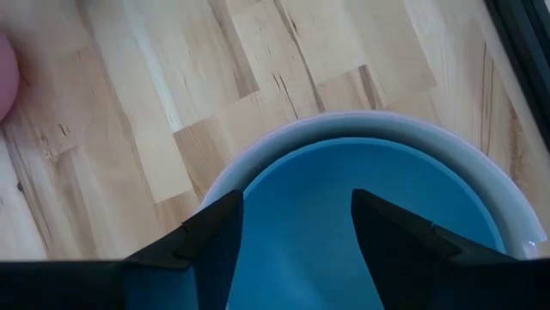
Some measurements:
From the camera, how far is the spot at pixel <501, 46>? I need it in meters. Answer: It's roughly 0.213 m from the lens.
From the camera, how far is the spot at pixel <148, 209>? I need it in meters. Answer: It's roughly 0.256 m from the lens.
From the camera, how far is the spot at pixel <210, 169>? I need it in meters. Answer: It's roughly 0.247 m from the lens.
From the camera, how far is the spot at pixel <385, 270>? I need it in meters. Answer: It's roughly 0.082 m from the lens.
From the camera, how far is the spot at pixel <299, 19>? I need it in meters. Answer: It's roughly 0.233 m from the lens.
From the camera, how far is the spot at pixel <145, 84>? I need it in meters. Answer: It's roughly 0.253 m from the lens.
